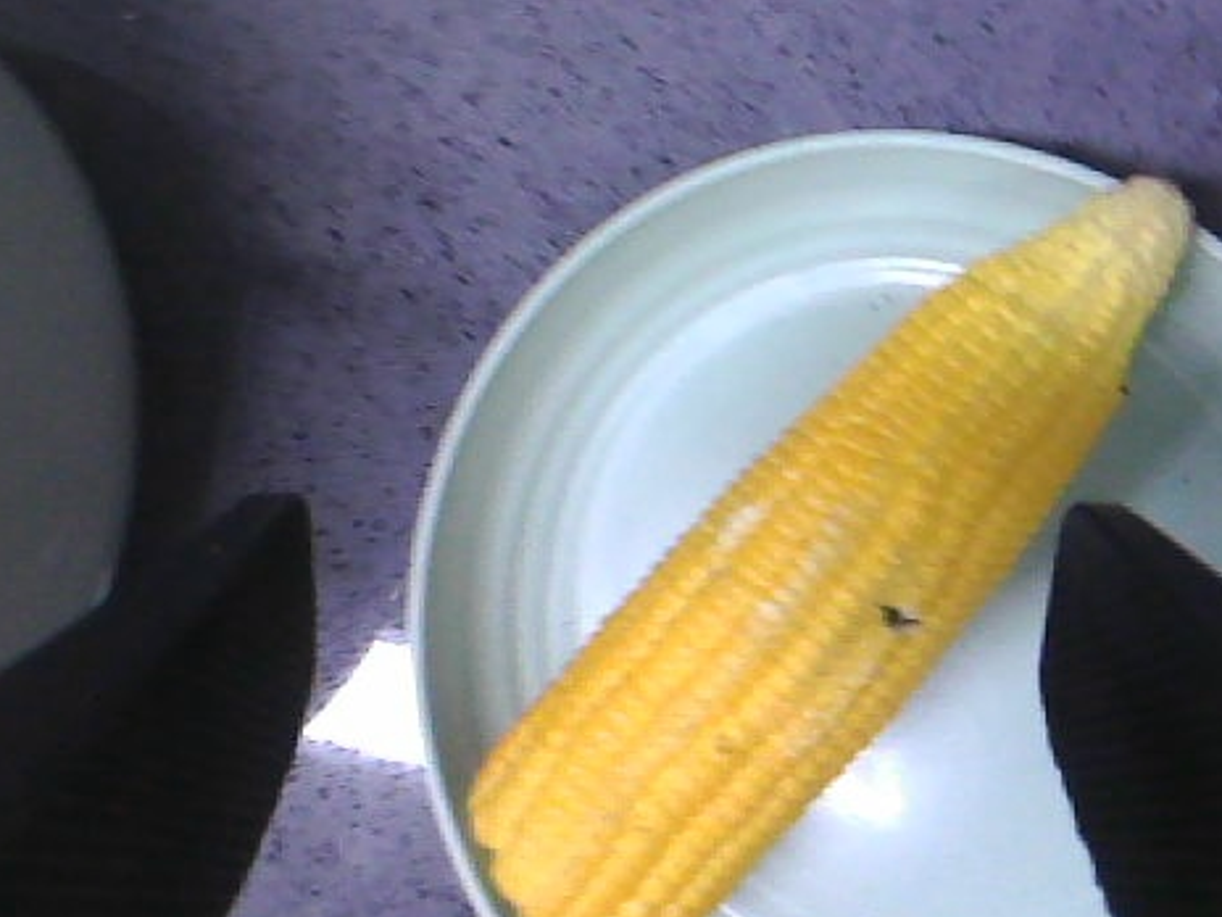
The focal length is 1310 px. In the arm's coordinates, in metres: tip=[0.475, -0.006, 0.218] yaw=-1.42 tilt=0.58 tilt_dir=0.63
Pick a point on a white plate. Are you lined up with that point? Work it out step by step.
White plate: pixel (722, 299)
Going straight down, the gripper lands at: (857, 531)
Gap right in the image ≈ -0.035 m
Gap up in the image ≈ 0.046 m
Image right, in the arm's axes = (cos(yaw), sin(yaw)) = (cos(-1.42), sin(-1.42)) = (0.150, -0.989)
Image up, in the arm's axes = (-sin(yaw), cos(yaw)) = (0.989, 0.150)
Move = gap right · image right + gap up · image up = -0.035 · (0.150, -0.989) + 0.046 · (0.989, 0.150) = (0.040, 0.042) m
Goal = tip + move = (0.475, -0.006) + (0.040, 0.042) = (0.515, 0.036) m
Distance to move = √(0.040² + 0.042²) = 0.058 m
Lined up (within 0.02 m)? 0.058 ≥ 0.02, so no
